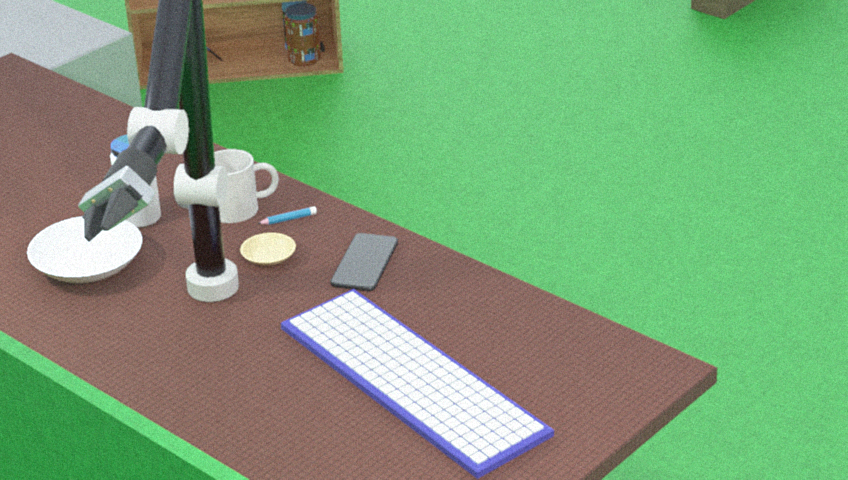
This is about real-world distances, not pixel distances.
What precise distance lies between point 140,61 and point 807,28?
5.986ft

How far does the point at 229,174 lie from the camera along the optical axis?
2695 millimetres

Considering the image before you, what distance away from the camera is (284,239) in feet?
8.755

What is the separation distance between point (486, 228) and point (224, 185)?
1549 millimetres

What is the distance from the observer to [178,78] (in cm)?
225.8

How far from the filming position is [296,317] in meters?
2.486

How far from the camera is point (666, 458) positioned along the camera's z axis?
10.748 ft

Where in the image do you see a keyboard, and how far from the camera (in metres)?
(418, 383), 2.346 metres

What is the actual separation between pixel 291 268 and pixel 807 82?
229.6 centimetres

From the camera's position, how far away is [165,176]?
2871mm

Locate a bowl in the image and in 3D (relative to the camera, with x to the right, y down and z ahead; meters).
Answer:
(80, 256), at (-0.525, 0.025, 2.666)

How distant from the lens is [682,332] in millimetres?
3615

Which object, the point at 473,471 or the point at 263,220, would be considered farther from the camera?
the point at 263,220

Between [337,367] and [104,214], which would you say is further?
[337,367]

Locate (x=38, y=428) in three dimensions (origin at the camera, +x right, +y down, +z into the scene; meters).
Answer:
(-0.426, 0.208, 1.930)

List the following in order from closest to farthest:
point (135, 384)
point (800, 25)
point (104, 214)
point (104, 214)
point (135, 384)
point (800, 25)

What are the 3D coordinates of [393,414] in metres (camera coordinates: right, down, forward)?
(-0.040, 0.231, 2.314)

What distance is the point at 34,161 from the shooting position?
292.9cm

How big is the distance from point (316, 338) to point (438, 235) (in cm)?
154.1
